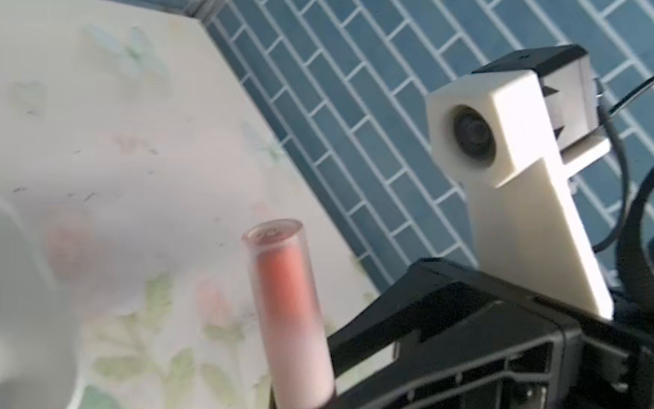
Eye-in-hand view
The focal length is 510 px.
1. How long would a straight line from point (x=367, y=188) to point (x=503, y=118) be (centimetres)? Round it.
63
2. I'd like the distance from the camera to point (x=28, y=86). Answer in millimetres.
467
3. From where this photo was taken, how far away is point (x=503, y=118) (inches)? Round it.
6
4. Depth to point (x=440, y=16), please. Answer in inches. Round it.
27
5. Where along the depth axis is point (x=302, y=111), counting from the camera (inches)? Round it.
31
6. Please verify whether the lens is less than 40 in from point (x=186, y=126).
Yes.
